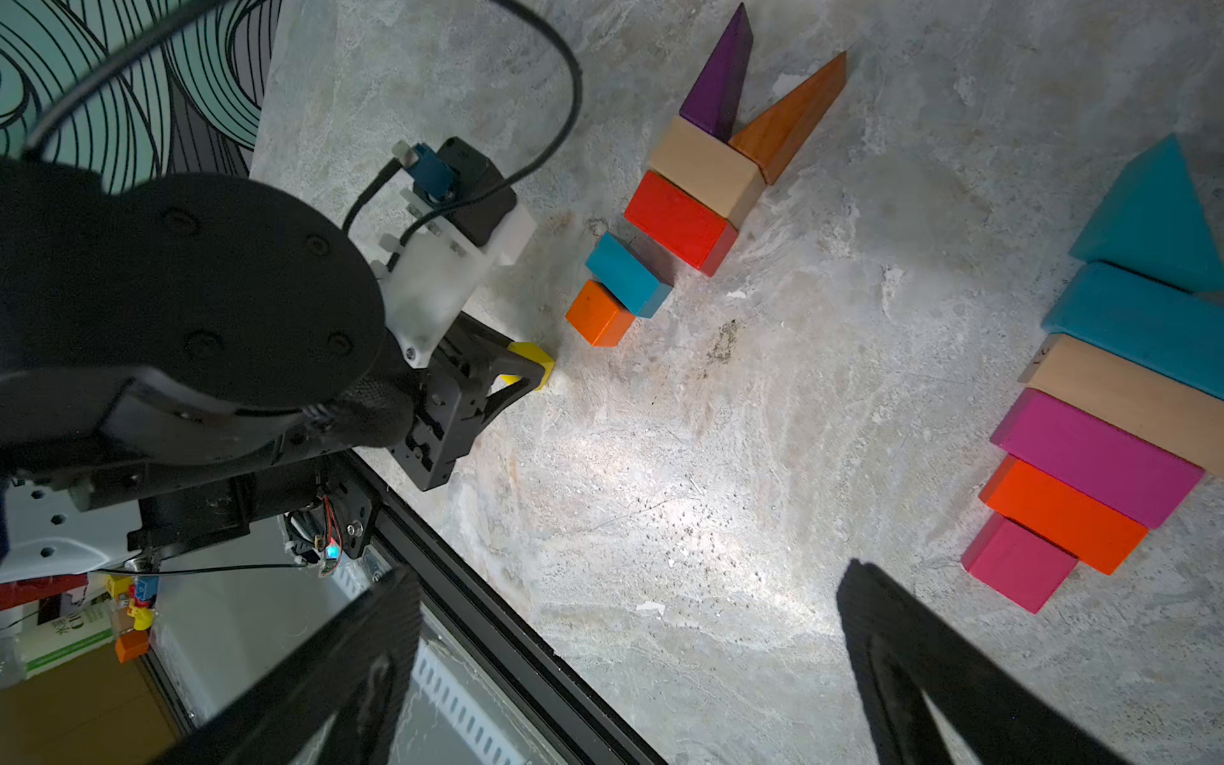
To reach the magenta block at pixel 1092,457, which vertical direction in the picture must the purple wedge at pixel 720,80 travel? down
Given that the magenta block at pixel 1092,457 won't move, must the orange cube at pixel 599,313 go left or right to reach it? right
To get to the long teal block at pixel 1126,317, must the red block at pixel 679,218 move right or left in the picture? right
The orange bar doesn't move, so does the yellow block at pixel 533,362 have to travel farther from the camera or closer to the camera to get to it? closer
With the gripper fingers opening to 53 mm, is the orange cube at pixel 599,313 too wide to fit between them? no
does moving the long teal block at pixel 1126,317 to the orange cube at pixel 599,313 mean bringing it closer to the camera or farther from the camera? farther
